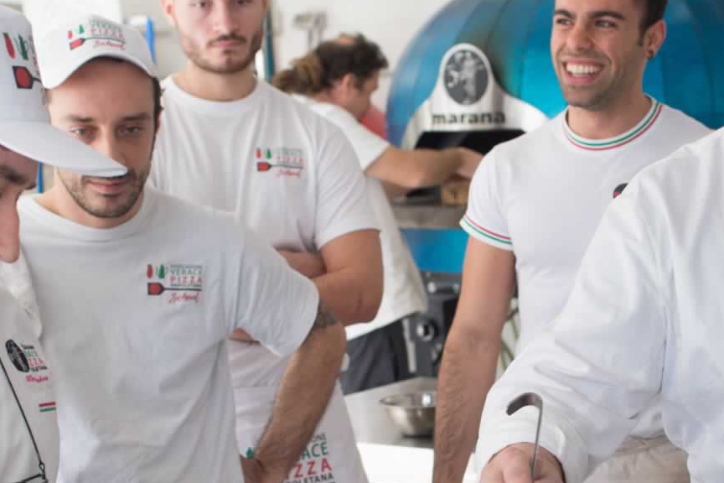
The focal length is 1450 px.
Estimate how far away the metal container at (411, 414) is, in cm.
377.7
